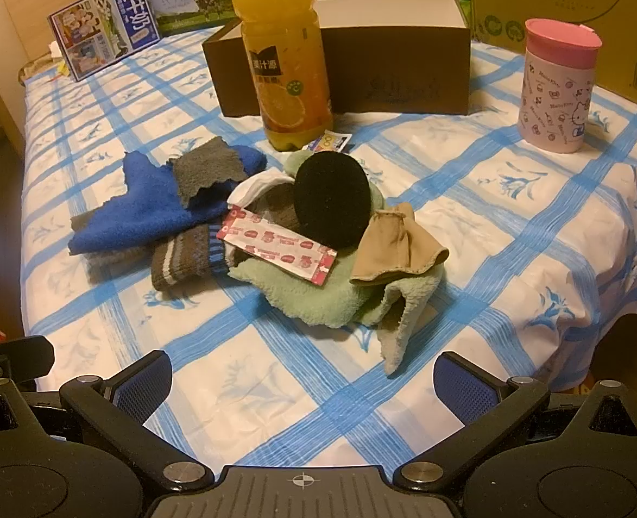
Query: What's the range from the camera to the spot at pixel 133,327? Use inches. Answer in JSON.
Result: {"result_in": 12.5}
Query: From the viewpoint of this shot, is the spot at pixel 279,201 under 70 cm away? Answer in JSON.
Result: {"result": true}
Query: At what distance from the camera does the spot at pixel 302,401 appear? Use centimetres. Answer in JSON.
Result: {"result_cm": 25.7}
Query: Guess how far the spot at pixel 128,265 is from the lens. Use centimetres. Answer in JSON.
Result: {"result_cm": 37.3}
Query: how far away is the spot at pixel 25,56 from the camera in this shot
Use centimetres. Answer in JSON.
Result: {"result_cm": 128.7}
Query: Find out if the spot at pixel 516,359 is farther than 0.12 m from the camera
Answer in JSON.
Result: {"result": true}
